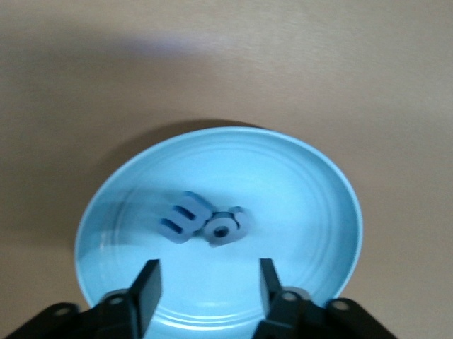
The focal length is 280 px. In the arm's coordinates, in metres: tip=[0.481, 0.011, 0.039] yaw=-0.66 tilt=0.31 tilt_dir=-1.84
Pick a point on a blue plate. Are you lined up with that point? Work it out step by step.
Blue plate: at (299, 200)
Going straight down, the gripper lands at: (206, 236)
Gap right in the image ≈ 0.070 m
Gap up in the image ≈ 0.019 m
Image right, in the arm's axes = (cos(yaw), sin(yaw)) = (cos(-0.66), sin(-0.66)) = (0.790, -0.613)
Image up, in the arm's axes = (-sin(yaw), cos(yaw)) = (0.613, 0.790)
Move = gap right × image right + gap up × image up = 0.070 × (0.790, -0.613) + 0.019 × (0.613, 0.790) = (0.067, -0.028) m
New position = tip + move = (0.481, 0.011) + (0.067, -0.028) = (0.548, -0.017) m
Length of the move = √(0.067² + (-0.028)²) = 0.073 m
Lined up (within 0.02 m)? 0.073 ≥ 0.02, so no
